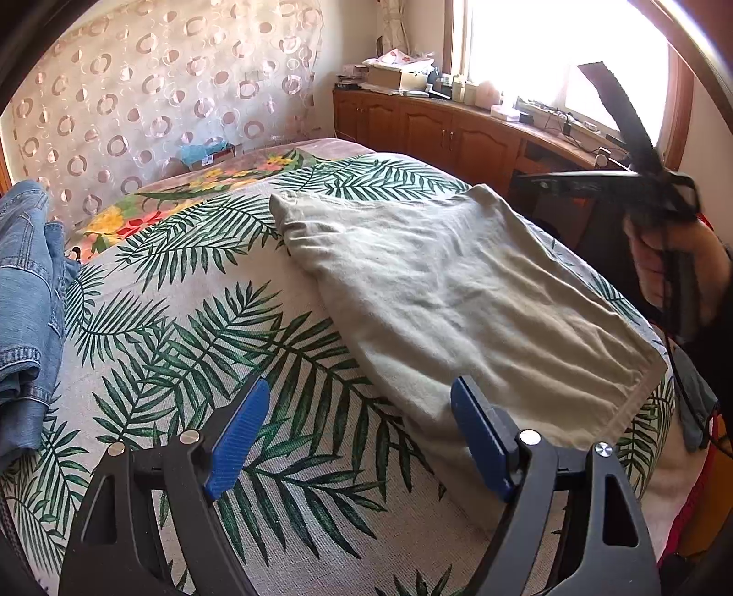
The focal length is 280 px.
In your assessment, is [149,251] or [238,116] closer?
[149,251]

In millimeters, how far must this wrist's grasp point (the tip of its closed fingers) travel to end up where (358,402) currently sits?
12

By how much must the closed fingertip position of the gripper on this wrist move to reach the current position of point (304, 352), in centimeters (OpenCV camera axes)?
(-3.0, -1.0, 2.3)

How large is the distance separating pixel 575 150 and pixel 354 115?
1.413 meters

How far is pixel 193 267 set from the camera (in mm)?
204

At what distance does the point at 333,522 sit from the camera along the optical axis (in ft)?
0.313

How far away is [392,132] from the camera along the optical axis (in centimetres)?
145.7

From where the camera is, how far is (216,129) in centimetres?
139.2

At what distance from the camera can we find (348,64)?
1446mm

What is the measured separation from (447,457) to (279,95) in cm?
207.8

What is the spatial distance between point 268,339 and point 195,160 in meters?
1.771

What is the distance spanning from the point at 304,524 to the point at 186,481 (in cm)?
6.8

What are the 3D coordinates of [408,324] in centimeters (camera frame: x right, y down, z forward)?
(2.6, 0.8, 14.7)

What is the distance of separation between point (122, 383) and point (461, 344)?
0.211 metres

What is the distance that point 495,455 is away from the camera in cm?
6.9

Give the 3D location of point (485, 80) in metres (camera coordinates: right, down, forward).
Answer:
(0.674, -1.217, 1.032)

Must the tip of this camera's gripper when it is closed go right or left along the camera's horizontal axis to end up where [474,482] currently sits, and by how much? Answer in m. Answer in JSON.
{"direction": "right", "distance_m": 0.050}

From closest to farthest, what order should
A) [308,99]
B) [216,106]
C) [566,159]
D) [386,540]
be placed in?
1. [386,540]
2. [566,159]
3. [216,106]
4. [308,99]

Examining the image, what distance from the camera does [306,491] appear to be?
4.13 inches

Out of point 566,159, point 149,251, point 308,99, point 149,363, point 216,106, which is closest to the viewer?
point 149,363

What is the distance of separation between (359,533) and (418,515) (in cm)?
2.7

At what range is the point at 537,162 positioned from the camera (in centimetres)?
89.6

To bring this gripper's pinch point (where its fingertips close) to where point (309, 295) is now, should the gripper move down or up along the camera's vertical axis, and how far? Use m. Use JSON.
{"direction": "up", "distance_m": 0.044}

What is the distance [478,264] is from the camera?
19.3 cm

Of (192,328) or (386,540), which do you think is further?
(192,328)

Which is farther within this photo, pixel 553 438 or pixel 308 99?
pixel 308 99

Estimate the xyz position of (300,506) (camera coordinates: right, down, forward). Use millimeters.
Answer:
(-26, 86, 99)
